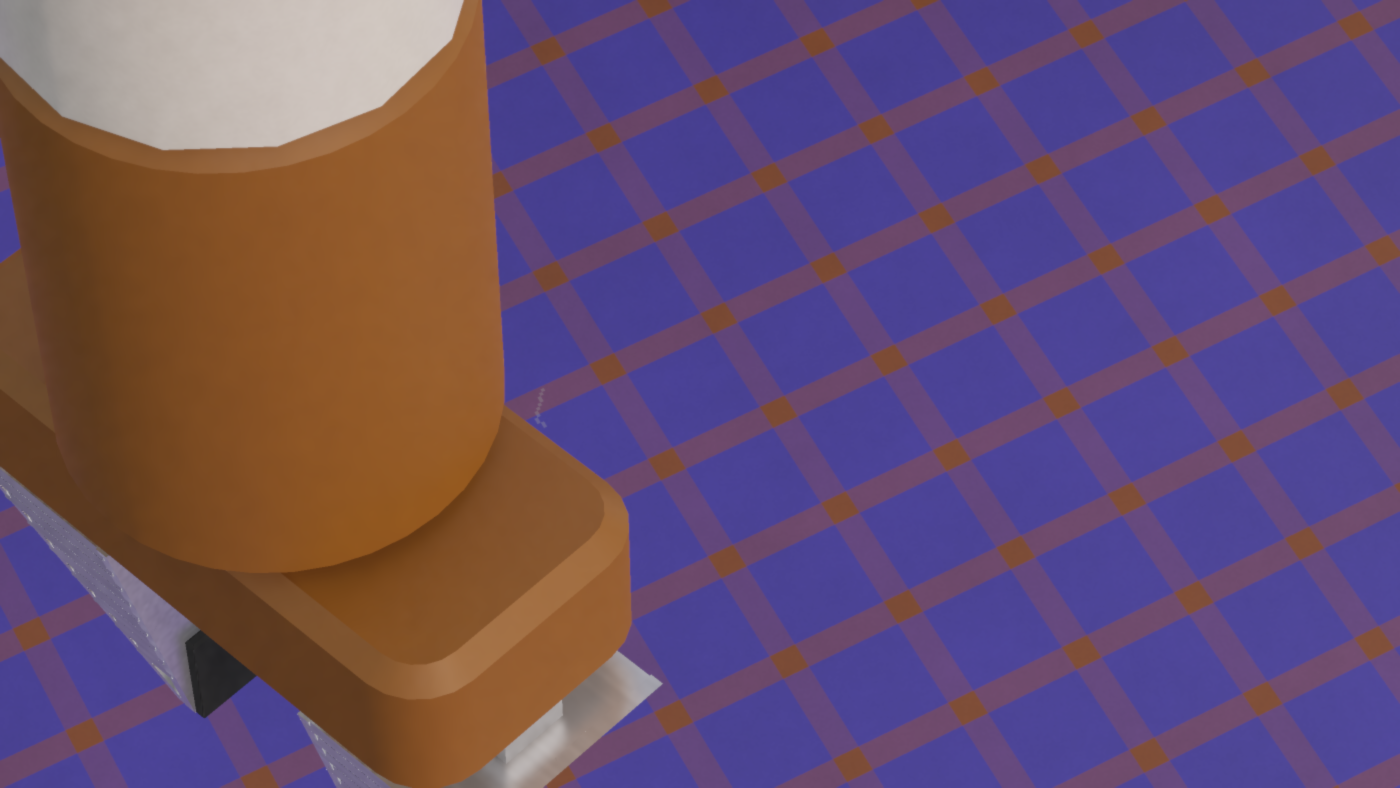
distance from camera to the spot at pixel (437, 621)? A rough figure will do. Somewhere near 558 mm.
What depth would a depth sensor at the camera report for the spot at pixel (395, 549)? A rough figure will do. I'd estimate 564 mm.
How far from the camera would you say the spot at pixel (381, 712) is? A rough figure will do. Around 558 mm.
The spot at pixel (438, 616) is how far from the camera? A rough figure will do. 558 mm.
